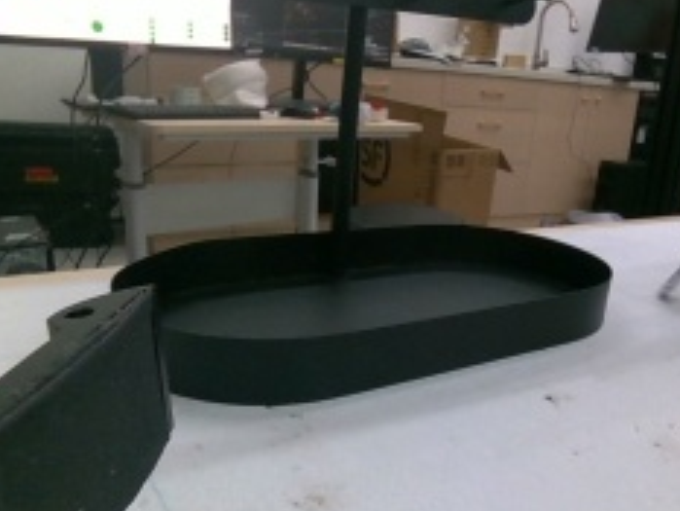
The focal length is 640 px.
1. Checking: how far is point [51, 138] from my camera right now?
Approx. 2.55 meters
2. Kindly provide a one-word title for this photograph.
Workspace
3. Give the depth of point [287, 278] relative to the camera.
Approx. 0.42 meters
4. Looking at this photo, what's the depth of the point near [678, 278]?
Approx. 0.46 meters
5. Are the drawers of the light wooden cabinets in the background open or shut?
They are shut.
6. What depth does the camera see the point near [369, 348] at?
Approx. 0.28 meters
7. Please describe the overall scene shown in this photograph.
A black, shallow container with rounded ends and a vertical post rests on a white surface in the foreground, with part of a dark gripper visible at the lower left. Behind it are a desk with monitors, a cardboard box and a row of light wooden cabinets. A curved faucet rises above the counter at the upper right.
